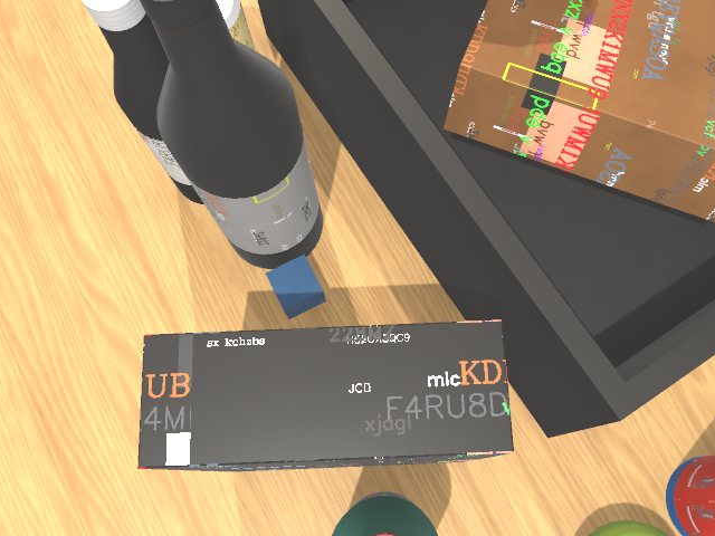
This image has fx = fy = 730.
The box at 324,396 or the surface at 270,218, farther from camera?

The surface at 270,218

I want to know how far the cube at 296,286 is from the camera.

53.3 centimeters

Which is the far one, the surface at 407,7 or the surface at 695,39?

The surface at 407,7

Out of the surface at 697,40 and the surface at 501,485, which is closer in?

The surface at 697,40

what is distance between the box at 324,396 and the cube at 296,286

20.8 centimeters

Looking at this photo, what's the depth of the surface at 184,315?

56.2 centimeters

What distance separates the surface at 402,152 from the camera?

44.9 centimeters

